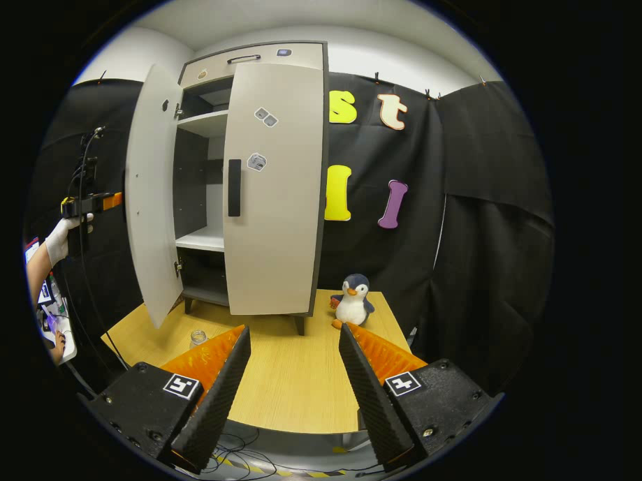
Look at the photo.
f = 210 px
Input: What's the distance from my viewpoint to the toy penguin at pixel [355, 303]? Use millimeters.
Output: 724 mm.
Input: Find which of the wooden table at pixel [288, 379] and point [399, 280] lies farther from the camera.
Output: Point [399, 280].
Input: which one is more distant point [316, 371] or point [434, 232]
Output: Point [434, 232].
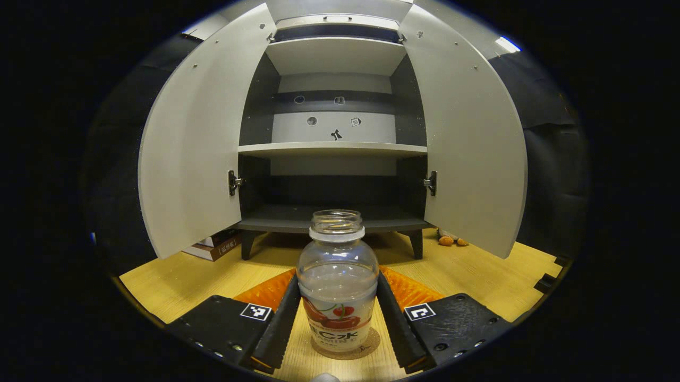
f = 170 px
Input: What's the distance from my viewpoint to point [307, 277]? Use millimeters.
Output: 99 mm.
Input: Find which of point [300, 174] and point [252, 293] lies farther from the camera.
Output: Point [300, 174].
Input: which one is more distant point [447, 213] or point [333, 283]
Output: Point [447, 213].
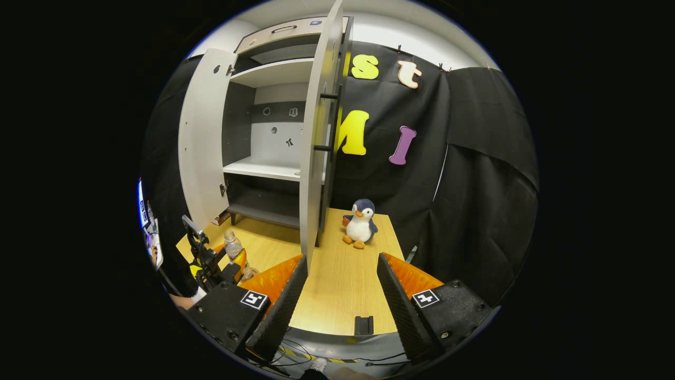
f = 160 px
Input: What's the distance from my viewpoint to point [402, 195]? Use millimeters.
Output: 1121 mm.
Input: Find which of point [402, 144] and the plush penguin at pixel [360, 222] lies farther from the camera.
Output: Point [402, 144].
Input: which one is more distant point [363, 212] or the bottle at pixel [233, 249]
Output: Point [363, 212].
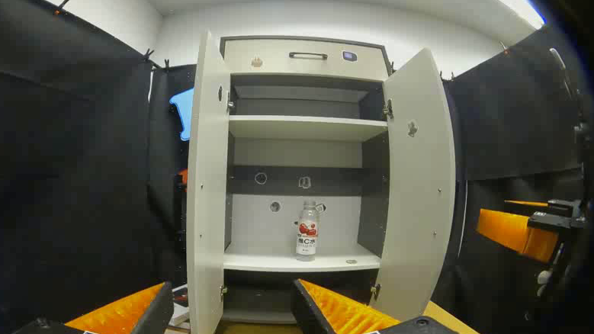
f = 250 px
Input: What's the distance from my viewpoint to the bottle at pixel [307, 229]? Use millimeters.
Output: 657 mm.
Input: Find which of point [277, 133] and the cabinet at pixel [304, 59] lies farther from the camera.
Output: Point [277, 133].
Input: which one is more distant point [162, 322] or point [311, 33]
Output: Point [311, 33].
